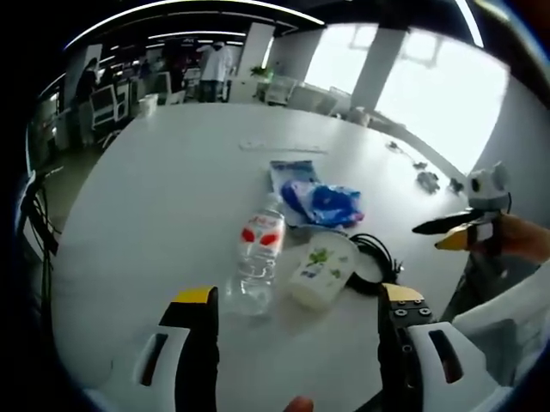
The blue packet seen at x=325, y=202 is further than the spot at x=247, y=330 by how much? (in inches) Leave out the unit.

6.3

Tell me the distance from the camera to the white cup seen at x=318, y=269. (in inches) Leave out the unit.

7.4

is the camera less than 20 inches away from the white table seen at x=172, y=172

Yes

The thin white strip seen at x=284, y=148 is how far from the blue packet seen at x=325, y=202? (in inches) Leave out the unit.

10.8

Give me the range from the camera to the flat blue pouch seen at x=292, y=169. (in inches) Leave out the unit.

16.3

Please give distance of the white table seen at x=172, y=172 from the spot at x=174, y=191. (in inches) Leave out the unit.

2.7

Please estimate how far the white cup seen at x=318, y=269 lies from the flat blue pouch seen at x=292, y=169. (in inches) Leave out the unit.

10.9

